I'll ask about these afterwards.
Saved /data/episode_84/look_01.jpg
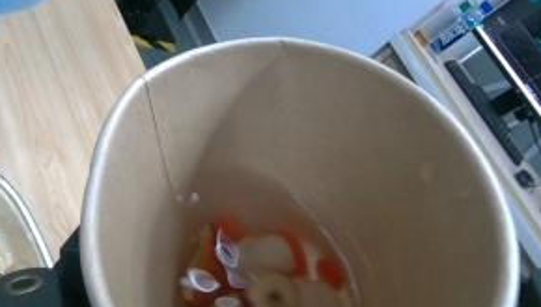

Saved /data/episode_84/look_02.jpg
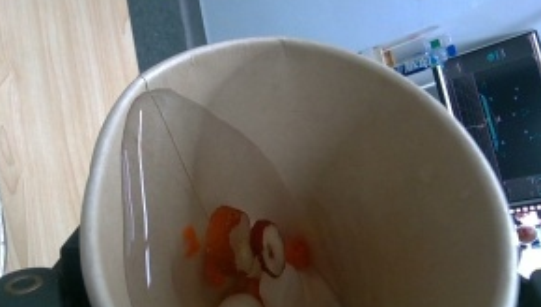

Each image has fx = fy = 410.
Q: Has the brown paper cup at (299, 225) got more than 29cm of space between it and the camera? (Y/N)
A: N
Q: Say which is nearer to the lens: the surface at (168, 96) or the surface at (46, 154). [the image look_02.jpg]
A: The surface at (168, 96)
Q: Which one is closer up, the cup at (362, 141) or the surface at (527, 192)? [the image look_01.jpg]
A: The cup at (362, 141)
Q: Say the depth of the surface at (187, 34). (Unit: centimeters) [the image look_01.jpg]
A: 185.2cm
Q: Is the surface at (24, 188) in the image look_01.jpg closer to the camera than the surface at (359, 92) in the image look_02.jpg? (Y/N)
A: N
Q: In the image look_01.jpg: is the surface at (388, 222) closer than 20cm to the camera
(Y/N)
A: Y
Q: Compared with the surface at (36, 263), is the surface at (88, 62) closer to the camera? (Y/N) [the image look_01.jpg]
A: N
